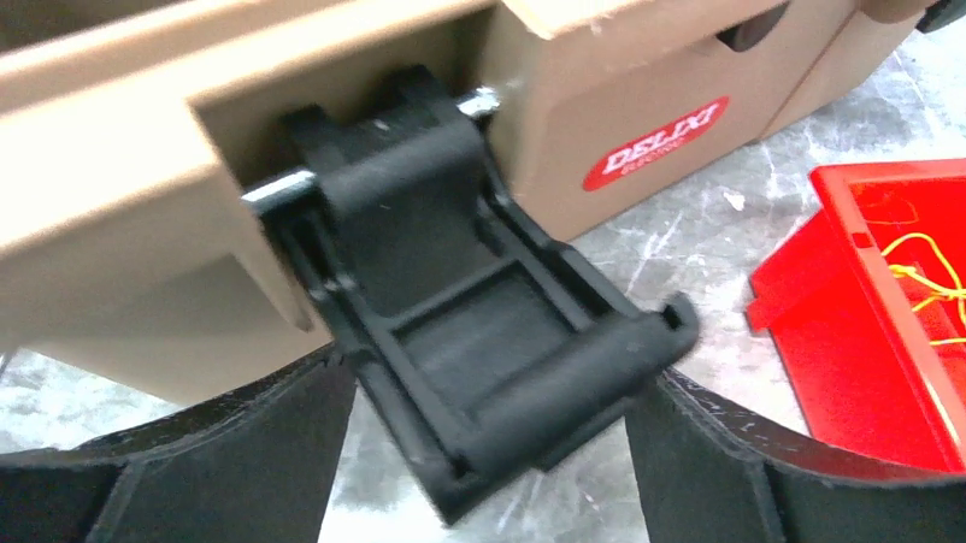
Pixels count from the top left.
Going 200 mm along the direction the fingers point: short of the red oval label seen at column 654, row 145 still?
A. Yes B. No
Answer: B. No
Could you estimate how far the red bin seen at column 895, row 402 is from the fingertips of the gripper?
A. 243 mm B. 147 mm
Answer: B. 147 mm
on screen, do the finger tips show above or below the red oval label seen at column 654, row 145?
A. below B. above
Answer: A. below
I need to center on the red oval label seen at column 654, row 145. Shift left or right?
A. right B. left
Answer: A. right
